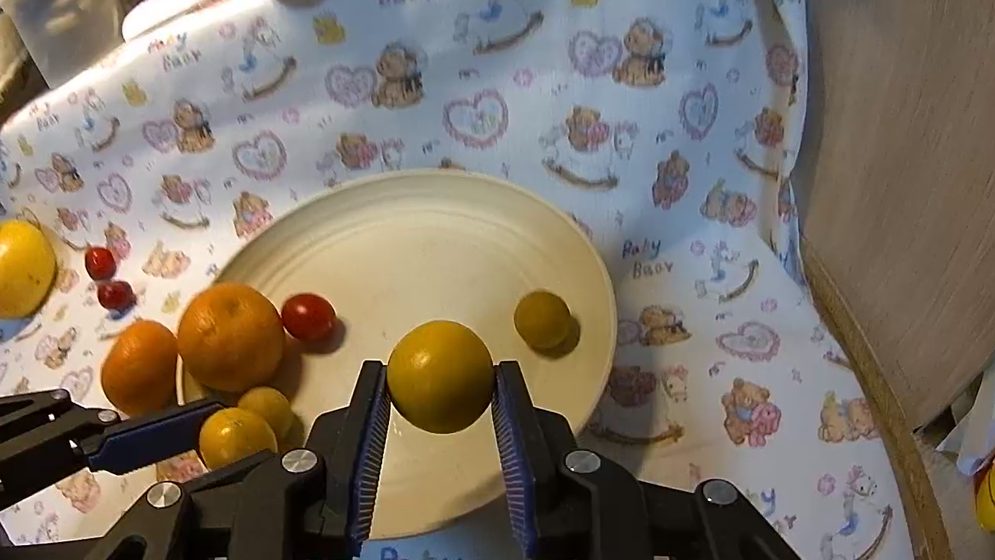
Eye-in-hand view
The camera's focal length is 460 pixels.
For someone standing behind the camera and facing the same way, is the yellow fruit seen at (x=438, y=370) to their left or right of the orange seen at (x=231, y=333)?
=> right
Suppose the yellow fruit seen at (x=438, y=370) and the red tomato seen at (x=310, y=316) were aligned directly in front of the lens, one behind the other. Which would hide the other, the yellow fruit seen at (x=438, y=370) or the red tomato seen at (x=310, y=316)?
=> the yellow fruit
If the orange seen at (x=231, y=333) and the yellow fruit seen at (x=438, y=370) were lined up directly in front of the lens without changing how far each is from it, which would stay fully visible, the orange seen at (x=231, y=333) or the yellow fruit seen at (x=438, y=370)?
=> the yellow fruit
